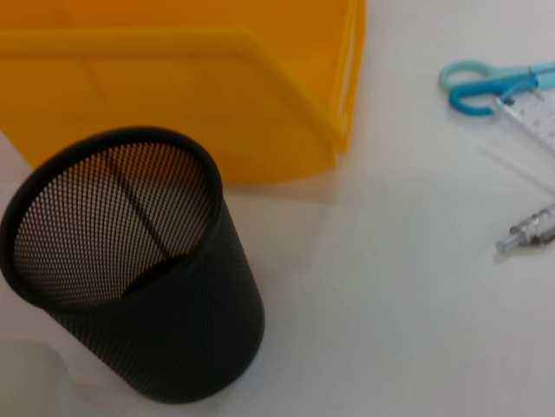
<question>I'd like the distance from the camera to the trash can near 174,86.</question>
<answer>24.6 cm.</answer>
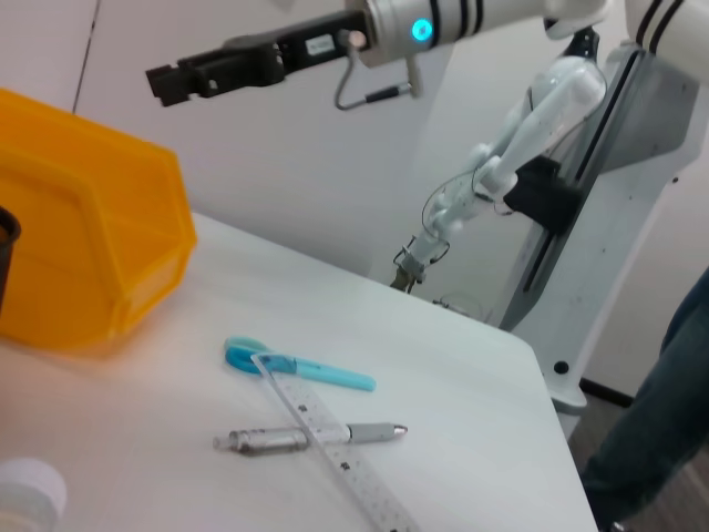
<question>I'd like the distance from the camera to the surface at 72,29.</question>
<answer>73.5 cm.</answer>
